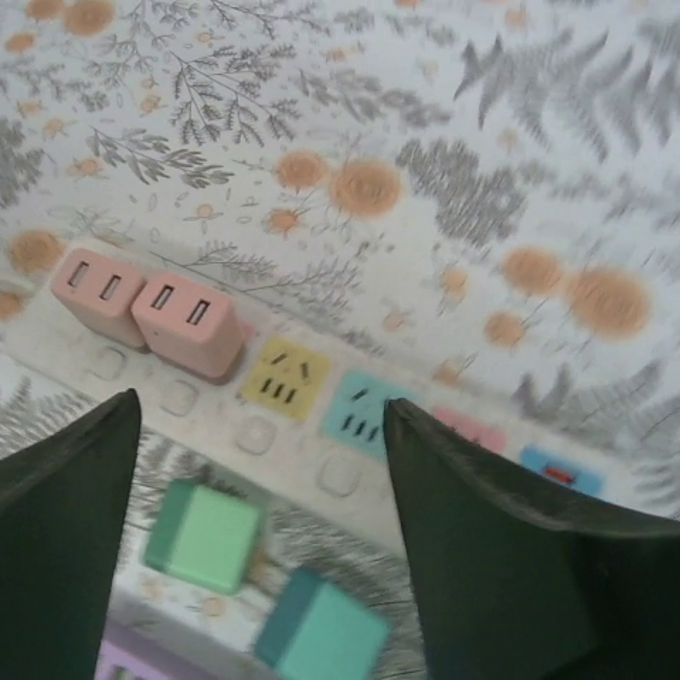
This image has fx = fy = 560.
- Asked which side of the teal cube @ <320, 629> the green cube @ <201, 536> is on, which answer would be the truth, right or left?
- left
- A curtain drawn across the picture starting from the right side would cover which first, the teal cube @ <320, 629> or the green cube @ <201, 536>?
- the teal cube
